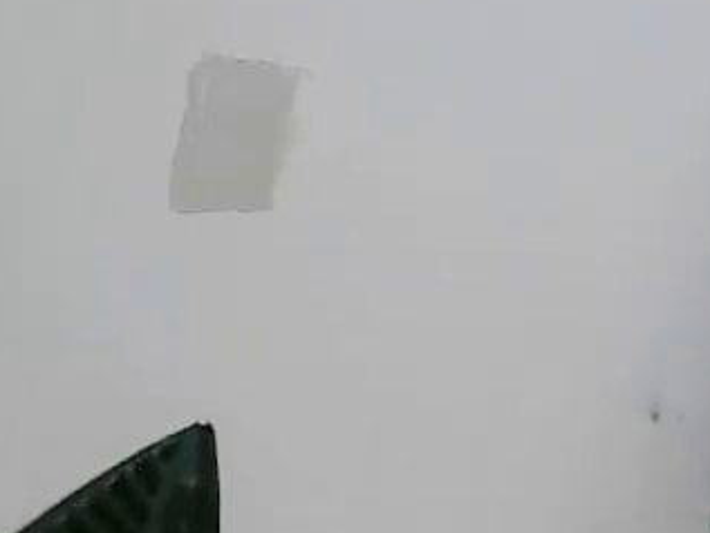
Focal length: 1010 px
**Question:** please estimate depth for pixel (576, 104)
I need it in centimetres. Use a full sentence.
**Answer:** The estimated depth of pixel (576, 104) from the camera is 51.8 cm.

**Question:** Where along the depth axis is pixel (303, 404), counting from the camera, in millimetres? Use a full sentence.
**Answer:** Pixel (303, 404) sits 426 mm from the camera.

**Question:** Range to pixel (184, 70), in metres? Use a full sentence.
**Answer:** The camera sees pixel (184, 70) at a depth of 0.333 m.

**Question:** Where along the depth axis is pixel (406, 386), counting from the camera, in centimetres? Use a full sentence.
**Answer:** Pixel (406, 386) appears at a camera distance of 47.9 cm.

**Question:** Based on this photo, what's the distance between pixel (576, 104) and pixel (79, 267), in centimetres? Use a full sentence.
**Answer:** The real-world distance between pixel (576, 104) and pixel (79, 267) is approximately 29.3 cm.

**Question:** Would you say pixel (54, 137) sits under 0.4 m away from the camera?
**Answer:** Yes

